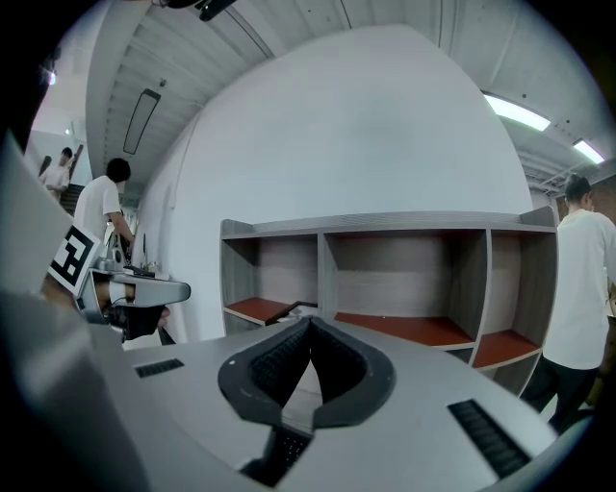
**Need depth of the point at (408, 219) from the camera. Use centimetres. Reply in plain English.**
The depth of the point at (408, 219) is 31.8 cm.

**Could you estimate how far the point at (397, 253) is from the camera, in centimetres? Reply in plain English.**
Measured from the camera, the point at (397, 253) is 32.9 cm away.

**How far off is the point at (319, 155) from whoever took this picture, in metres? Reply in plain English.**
The estimated depth of the point at (319, 155) from the camera is 0.434 m.

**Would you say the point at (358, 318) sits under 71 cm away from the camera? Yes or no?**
Yes

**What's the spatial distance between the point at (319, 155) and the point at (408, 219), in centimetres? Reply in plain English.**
Taking depth into account, the point at (319, 155) and the point at (408, 219) are 33.7 cm apart.

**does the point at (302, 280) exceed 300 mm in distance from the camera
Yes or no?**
Yes

